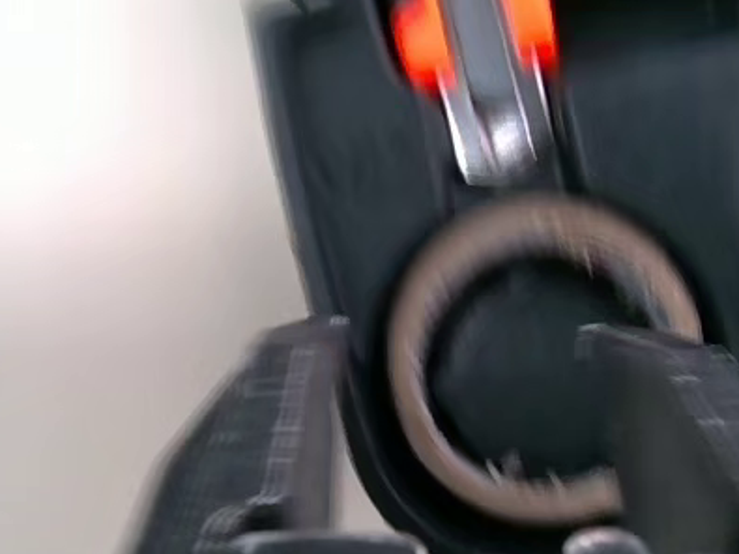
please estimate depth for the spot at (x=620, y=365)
About 7.8 centimeters.
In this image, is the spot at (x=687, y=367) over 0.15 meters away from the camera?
No.
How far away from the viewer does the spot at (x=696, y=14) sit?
About 12.4 centimeters.
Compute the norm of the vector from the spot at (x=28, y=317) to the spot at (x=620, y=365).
About 12.4 centimeters.
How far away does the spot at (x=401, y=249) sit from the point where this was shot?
About 12.0 centimeters.
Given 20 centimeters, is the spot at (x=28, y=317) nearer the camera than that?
Yes.
